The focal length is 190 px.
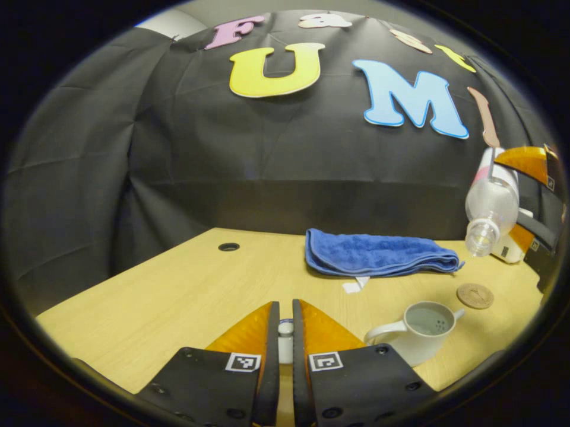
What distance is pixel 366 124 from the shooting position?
1.533ft

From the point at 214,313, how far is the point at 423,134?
0.712m

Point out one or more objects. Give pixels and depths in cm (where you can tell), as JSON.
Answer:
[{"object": "folded blue towel", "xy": [379, 255], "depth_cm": 37.6}, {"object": "pale teapot", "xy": [418, 333]}, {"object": "round cork coaster", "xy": [475, 295]}, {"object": "bottle", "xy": [490, 203]}, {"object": "small white box", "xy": [504, 250]}]

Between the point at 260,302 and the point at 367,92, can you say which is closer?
the point at 260,302

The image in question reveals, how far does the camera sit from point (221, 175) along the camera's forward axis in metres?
0.583

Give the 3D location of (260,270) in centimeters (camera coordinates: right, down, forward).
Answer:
(-5.0, 13.3, 37.0)

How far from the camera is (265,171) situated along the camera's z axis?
0.557 metres

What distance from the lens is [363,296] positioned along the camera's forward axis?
26.8cm

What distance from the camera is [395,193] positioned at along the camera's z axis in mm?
489

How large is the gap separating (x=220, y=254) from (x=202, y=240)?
5.09 inches

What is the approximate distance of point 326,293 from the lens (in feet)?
0.945

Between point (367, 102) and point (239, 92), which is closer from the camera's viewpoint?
point (367, 102)

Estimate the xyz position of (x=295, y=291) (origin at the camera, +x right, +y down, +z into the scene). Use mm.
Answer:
(18, 150, 297)

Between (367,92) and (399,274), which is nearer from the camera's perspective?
(399,274)

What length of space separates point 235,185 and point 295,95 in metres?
0.381

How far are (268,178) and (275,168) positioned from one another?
0.041 meters

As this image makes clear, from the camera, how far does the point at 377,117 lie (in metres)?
0.450

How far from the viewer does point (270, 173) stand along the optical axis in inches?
21.85
